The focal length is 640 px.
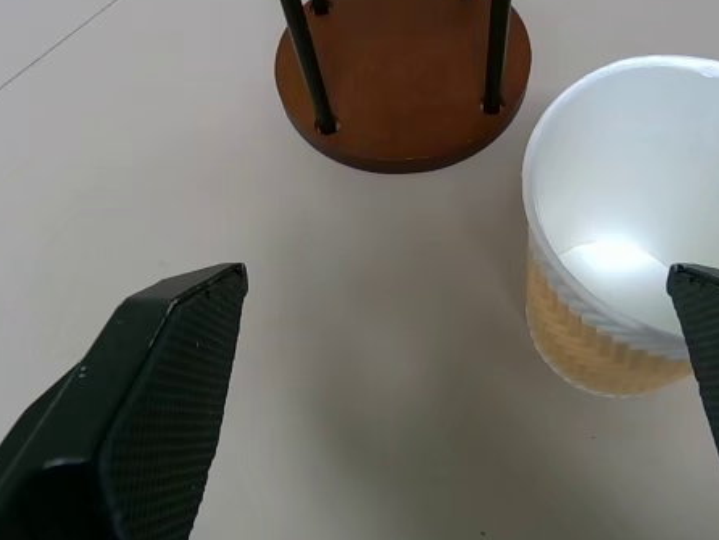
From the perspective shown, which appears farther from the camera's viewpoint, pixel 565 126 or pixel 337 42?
pixel 337 42

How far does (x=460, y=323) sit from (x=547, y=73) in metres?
0.118

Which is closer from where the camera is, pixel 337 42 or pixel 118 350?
pixel 118 350

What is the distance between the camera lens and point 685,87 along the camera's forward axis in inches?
6.13

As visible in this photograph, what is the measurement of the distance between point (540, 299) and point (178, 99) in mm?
193

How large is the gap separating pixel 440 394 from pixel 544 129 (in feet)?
0.304

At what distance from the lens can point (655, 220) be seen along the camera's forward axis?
196 mm

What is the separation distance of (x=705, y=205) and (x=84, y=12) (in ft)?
0.974

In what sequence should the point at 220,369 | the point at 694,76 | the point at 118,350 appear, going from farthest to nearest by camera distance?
the point at 694,76
the point at 220,369
the point at 118,350

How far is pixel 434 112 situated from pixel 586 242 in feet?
0.263

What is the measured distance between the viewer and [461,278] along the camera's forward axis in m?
0.224

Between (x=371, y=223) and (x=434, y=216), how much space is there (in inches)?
0.94

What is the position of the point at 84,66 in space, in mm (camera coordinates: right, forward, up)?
(-130, 300, 96)

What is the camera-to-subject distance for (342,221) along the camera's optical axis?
0.242 meters

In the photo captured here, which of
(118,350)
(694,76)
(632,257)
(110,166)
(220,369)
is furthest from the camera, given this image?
(110,166)

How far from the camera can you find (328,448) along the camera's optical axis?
0.655 ft

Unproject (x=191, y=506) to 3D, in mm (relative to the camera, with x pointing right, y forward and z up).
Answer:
(-21, 80, -29)

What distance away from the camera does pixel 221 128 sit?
10.63 inches

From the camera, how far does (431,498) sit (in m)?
0.189

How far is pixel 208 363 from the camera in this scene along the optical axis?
0.287 feet

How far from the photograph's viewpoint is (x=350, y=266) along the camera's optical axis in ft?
0.765

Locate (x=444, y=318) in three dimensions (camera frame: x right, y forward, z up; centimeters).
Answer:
(2.9, 21.7, -1.6)

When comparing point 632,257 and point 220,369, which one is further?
point 632,257
